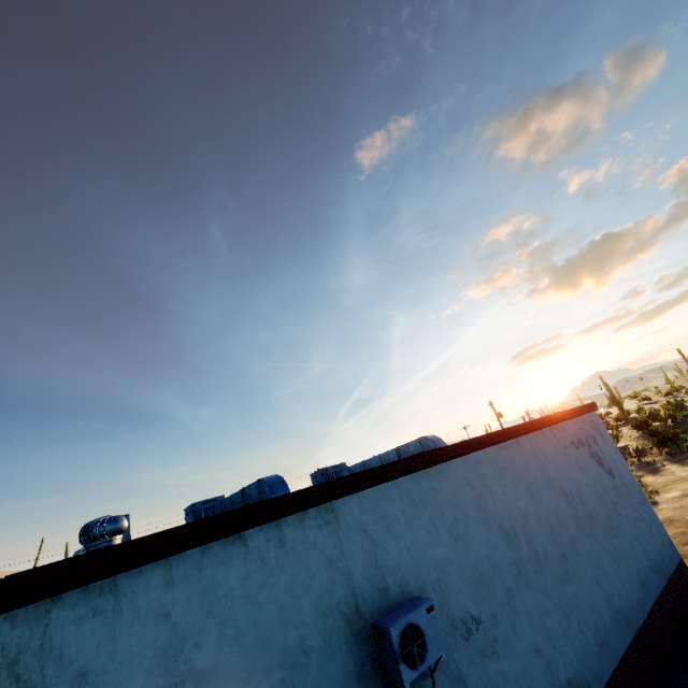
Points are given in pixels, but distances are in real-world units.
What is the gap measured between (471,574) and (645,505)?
7345mm

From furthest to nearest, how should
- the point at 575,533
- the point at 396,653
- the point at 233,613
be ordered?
the point at 575,533 → the point at 396,653 → the point at 233,613

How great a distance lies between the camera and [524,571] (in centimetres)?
597

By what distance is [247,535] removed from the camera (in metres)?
4.03

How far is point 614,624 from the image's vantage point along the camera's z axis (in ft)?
21.4

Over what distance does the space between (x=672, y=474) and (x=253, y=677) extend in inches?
1056

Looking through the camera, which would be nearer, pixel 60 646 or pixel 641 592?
pixel 60 646

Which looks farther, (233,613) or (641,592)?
(641,592)

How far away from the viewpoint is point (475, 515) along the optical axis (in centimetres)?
601

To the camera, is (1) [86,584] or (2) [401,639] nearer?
(1) [86,584]

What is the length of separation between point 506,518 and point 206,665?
5297mm

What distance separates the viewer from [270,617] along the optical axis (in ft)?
12.4

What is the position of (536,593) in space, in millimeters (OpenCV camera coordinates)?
(3300, 4274, 5883)

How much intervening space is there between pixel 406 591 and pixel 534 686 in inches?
100.0

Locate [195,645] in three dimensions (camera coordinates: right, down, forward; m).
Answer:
(-1.45, 2.94, 3.35)

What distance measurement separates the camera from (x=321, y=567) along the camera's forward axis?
4.29m

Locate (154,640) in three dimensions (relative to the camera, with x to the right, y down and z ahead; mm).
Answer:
(-1776, 2773, 3221)

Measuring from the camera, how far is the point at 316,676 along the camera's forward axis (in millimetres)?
3732

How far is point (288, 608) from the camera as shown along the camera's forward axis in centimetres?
390

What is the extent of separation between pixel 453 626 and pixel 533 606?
6.23 feet

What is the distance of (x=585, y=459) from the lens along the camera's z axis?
8.83 meters

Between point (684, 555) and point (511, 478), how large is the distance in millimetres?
9165

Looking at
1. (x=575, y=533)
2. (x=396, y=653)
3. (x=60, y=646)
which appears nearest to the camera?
(x=60, y=646)
